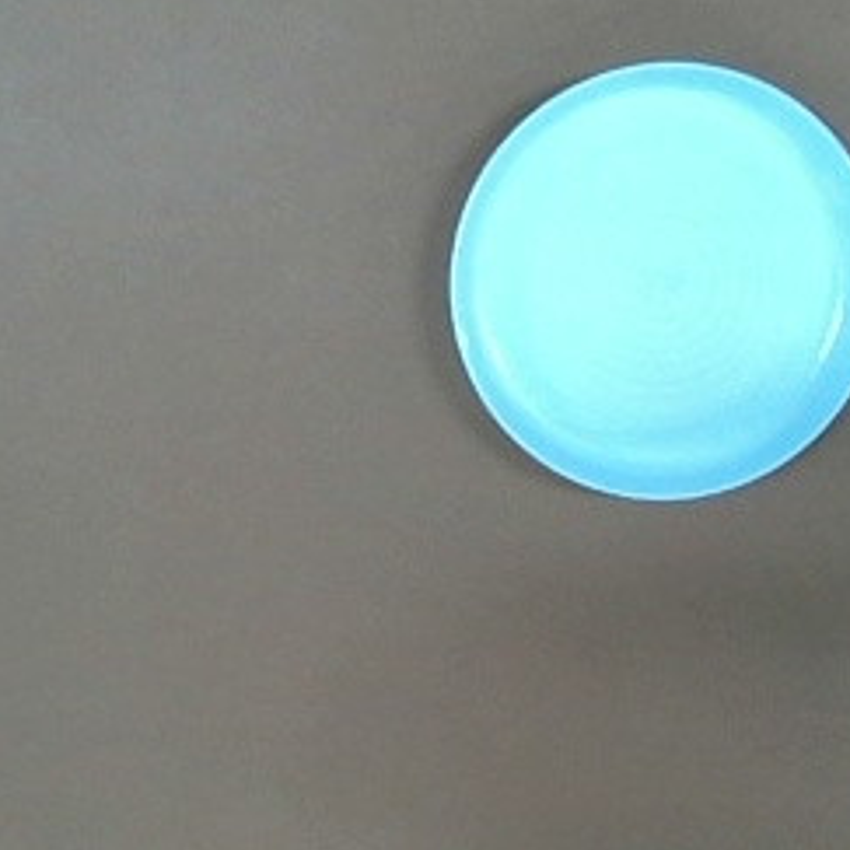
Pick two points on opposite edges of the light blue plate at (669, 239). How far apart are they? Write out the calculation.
Real span ≈ 18.5 cm
Edge pixels: (668, 64), (668, 498)
Span in the image = 498 - 64 = 434 px
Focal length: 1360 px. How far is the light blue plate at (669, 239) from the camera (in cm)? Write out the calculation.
Distance from the camera = focal length · real span / span in the image = 1360 · 18.5 / 434 = 58.0 cm
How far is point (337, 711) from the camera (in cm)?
62.5
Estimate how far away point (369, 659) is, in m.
0.622
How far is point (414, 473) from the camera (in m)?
0.608
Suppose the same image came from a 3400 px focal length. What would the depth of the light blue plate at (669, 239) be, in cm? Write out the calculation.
Distance from the camera = focal length · real span / span in the image = 3400 · 18.5 / 434 = 144.9 cm
